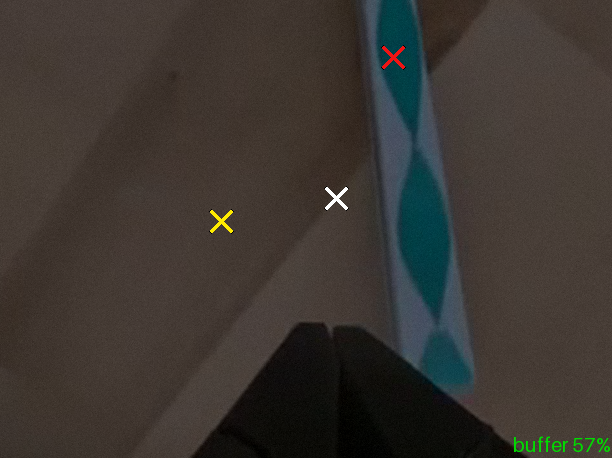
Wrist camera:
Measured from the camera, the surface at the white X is 6.7 inches away.
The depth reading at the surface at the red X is 6.1 inches.
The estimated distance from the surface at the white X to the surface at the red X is 1.2 inches.
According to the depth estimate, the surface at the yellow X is 6.8 inches from the camera.
